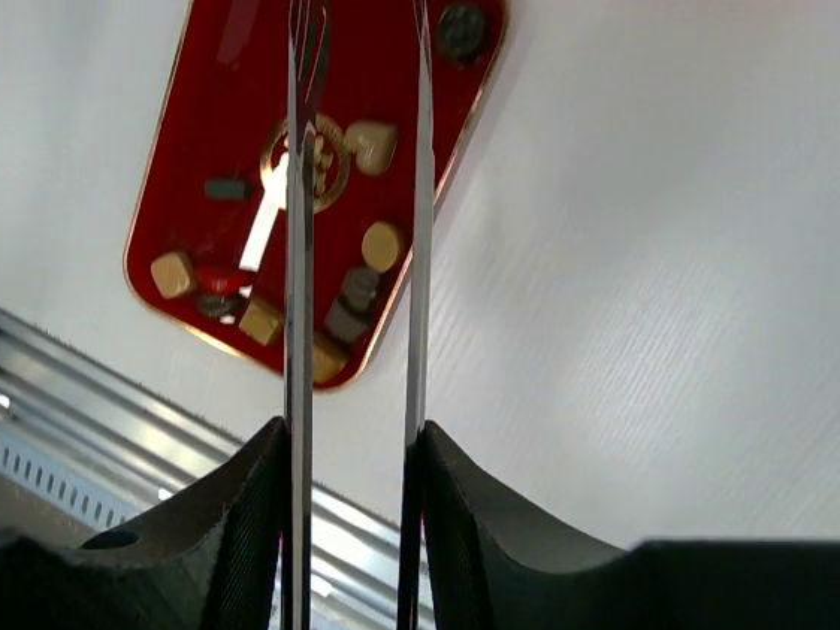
Should a centred tool travel away from or towards the right side of the frame to grab the dark red tray at (205, 127)?
A. towards B. away from
B

Is the dark red tray at (205, 127) less or more of a hazard to an arm working on the left side of the view than to one on the right?
A. less B. more
B

